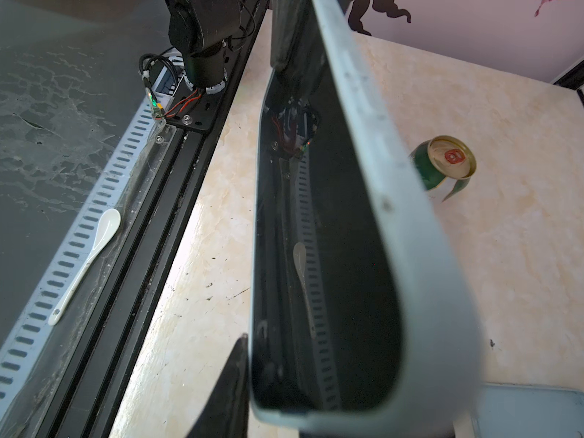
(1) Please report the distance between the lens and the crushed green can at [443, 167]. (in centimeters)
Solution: 27.5 cm
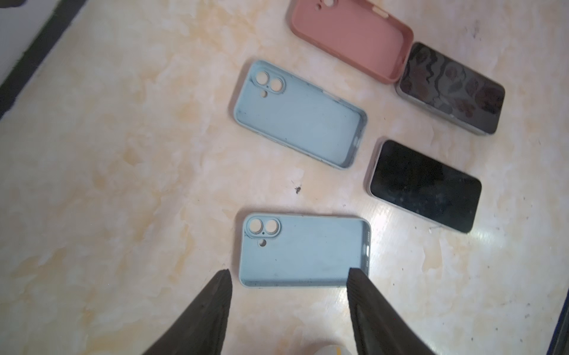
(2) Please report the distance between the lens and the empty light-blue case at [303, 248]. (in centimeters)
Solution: 23.3 cm
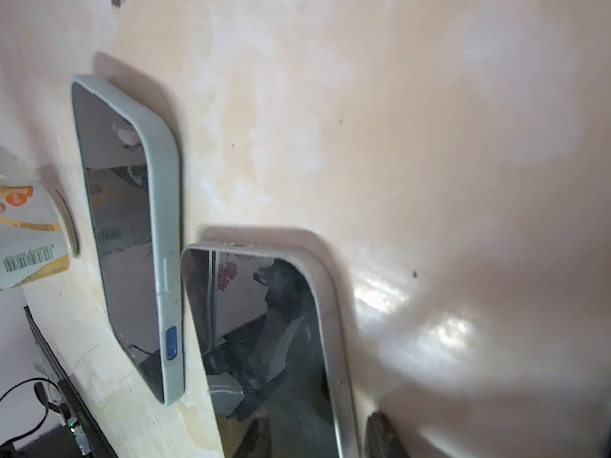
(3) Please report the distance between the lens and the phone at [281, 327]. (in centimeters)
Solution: 10.6 cm
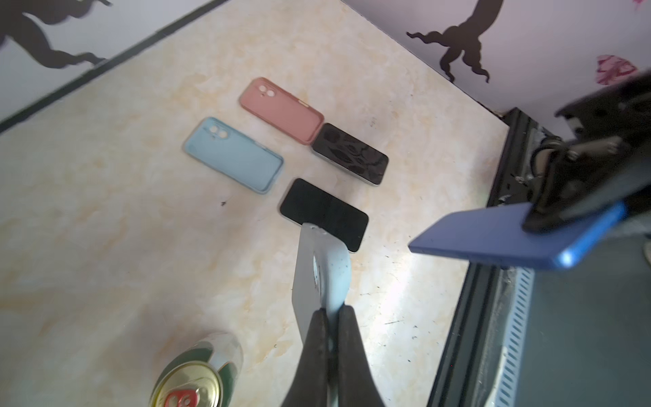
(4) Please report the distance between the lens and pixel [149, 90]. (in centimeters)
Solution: 39.0 cm
